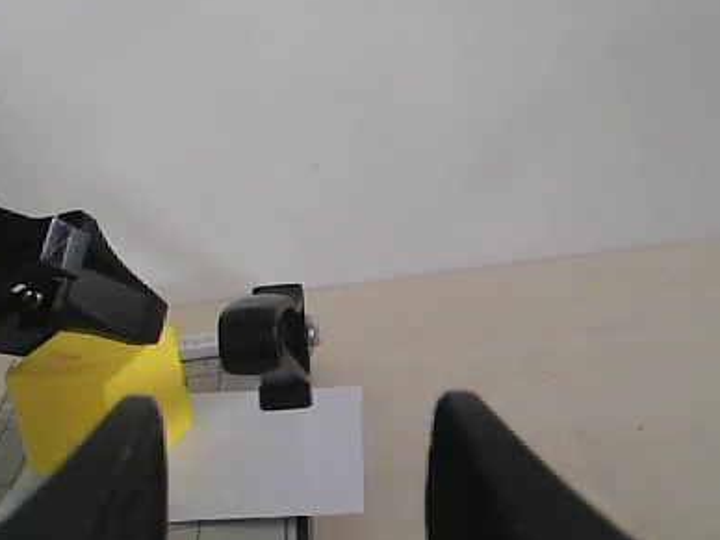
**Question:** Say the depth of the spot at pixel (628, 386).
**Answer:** 21.9 inches or so.

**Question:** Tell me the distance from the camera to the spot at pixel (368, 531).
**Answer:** Maybe 18.3 inches.

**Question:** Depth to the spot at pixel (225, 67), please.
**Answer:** It's about 24.7 inches away.

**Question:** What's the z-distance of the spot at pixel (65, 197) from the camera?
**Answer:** Somewhere near 26.3 inches.

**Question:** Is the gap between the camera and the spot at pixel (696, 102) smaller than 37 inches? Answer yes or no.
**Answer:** yes

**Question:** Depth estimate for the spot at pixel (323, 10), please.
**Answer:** About 24.1 inches from the camera.

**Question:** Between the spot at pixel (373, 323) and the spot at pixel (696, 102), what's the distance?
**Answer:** Somewhere around 10.9 inches.

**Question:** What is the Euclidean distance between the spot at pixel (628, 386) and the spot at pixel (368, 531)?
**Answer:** Estimated: 7.4 inches.

